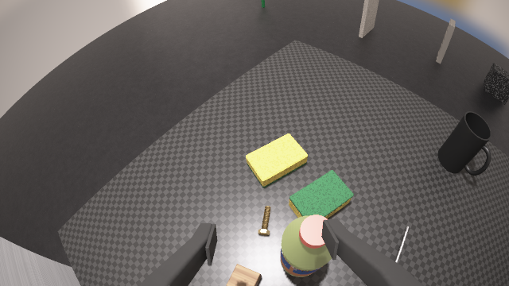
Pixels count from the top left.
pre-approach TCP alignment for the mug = 38 centimetres right and 3 centimetres up
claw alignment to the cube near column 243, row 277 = 2 centimetres left and 14 centimetres down
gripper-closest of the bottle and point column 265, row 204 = The bottle
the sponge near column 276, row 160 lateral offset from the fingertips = 3 centimetres right
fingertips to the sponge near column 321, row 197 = 21 centimetres
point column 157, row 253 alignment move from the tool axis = 17 centimetres left and 15 centimetres down
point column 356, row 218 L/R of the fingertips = Right
